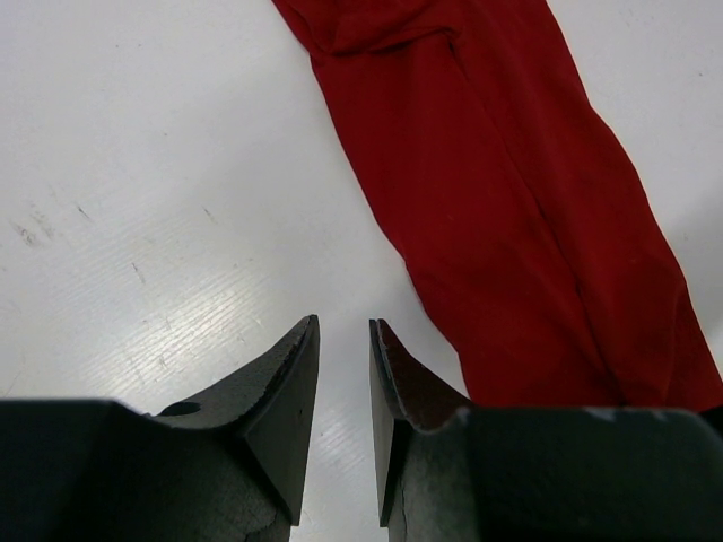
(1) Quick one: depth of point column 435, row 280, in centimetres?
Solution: 33.5 centimetres
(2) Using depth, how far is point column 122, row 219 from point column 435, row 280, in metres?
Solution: 0.231 metres
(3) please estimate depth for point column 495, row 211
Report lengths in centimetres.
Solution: 34.5 centimetres
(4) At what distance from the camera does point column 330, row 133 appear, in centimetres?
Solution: 34.4 centimetres
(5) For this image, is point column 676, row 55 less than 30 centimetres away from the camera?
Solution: no
